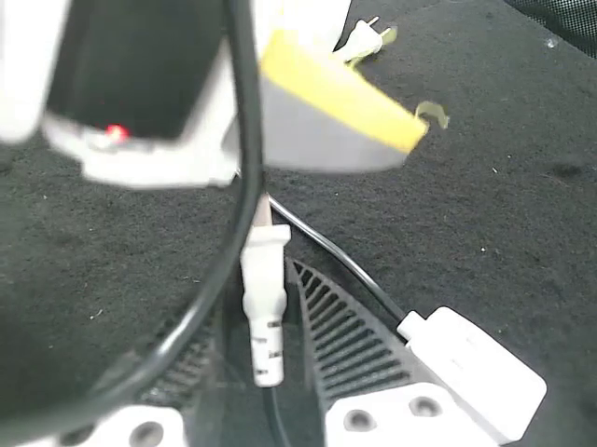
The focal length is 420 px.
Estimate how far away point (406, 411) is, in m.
0.08
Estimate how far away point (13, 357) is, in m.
0.16
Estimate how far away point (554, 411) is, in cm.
17.5
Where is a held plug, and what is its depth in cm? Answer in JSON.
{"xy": [263, 298], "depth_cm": 11.7}
